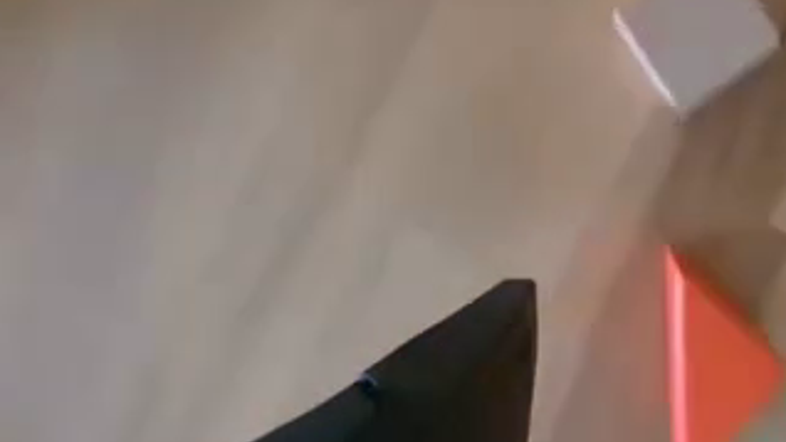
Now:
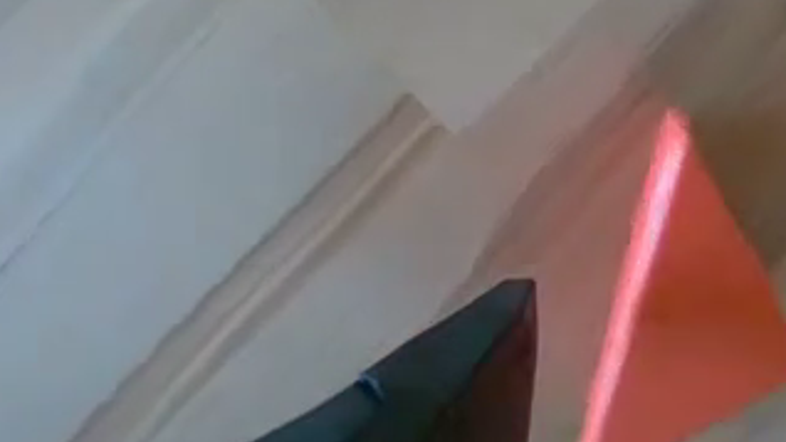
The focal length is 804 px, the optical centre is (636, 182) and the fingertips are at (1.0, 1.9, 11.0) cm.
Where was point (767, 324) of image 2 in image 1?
[761, 357]
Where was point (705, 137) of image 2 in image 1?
[693, 252]
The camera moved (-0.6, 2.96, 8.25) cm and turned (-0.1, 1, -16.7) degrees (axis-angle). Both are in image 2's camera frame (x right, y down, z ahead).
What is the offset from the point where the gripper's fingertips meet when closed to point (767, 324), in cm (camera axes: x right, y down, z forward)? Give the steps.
Same point in image 1: (761, 357)
Lens distortion: small
Without the rotation = (761, 357) rotated by (0.1, -1, 16.7) degrees = (692, 382)
Shift in x = 692 - 767 = -75 px
Pixels from centre = 692 - 636 = 56 px
Depth = (focal length * move right - pixels from centre * move ahead) / shift = (804 * (-0.6) - 56 * 8.25) / (-75) = (-482.4 - 462) / (-75) = -944.4 / (-75) = 12.6 cm
Right of the camera = (x - centre x) * depth / focal length = (767 - 636) * 12.6 / 804 = 2.1 cm
Down from the camera = (y - centre y) * depth / focal length = (324 - 182) * 12.6 / 804 = 2.2 cm
From the fingertips = (right, down, depth) - fingertips = (2.1, 2.2, 12.6) - (1.0, 1.9, 11.0) = (1.1, 0.3, 1.6) cm
Would the fingertips close on that exact spot? maybe
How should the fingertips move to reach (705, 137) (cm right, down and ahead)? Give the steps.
Same point in image 1: (693, 252)
Lens distortion: small
Without the rotation = (693, 252) rotated by (0.1, -1, 16.7) degrees = (657, 262)
Shift in y = 262 - 137 = 125 px
Pixels from centre = 262 - 182 = 80 px
Depth = (focal length * move down - pixels from centre * move ahead) / shift = (804 * 2.96 - 80 * 8.25) / 125 = (2379.84 - 660) / 125 = 1719.84 / 125 = 13.8 cm
Right of the camera = (x - centre x) * depth / focal length = (705 - 636) * 13.8 / 804 = 1.2 cm
Down from the camera = (y - centre y) * depth / focal length = (137 - 182) * 13.8 / 804 = -0.8 cm
From the fingertips = (right, down, depth) - fingertips = (1.2, -0.8, 13.8) - (1.0, 1.9, 11.0) = (0.2, -2.7, 2.8) cm
Would the fingertips close on that exact spot? no
